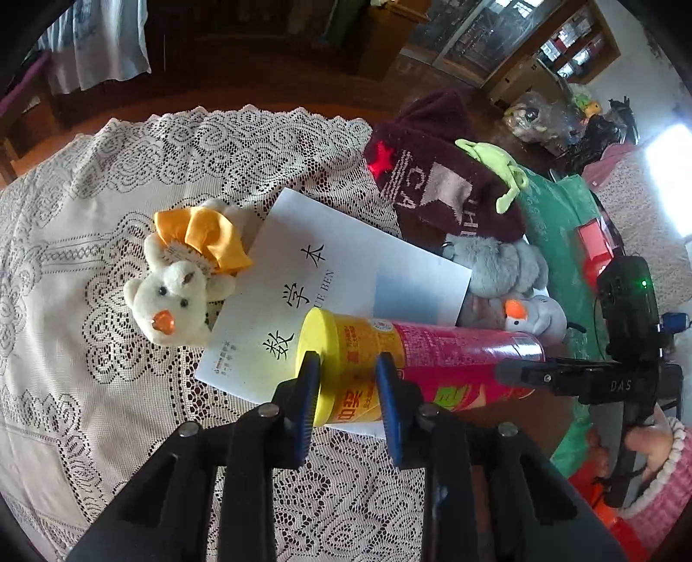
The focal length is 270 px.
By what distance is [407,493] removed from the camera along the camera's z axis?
0.173m

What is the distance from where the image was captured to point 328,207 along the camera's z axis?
0.225 metres

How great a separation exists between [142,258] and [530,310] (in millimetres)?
358

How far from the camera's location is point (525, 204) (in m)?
0.518

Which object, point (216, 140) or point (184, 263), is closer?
point (184, 263)

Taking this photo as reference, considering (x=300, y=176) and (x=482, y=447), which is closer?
(x=482, y=447)

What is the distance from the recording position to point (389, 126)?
173mm

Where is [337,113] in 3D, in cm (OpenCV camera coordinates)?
(-1.0, -22.6, 28.2)

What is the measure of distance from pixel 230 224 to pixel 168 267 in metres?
0.051

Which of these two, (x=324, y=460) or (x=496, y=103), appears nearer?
(x=324, y=460)

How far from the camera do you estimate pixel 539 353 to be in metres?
0.172

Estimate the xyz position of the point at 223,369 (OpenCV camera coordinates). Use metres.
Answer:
(-0.079, 0.050, 0.154)

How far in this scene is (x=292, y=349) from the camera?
17.6 cm

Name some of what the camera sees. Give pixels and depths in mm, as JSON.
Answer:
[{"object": "yellow lid", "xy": [330, 360], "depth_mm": 119}, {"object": "small cream duck toy", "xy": [182, 294], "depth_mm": 131}, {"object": "pink chip can", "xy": [455, 351], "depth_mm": 149}, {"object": "white booklet", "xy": [328, 276], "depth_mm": 204}, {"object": "maroon knit hat", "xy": [437, 177], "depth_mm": 201}]

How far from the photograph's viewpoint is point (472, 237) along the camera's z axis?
0.727 ft

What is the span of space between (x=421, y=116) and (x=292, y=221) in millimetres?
173

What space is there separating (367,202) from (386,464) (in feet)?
0.766

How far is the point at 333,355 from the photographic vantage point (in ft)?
0.391
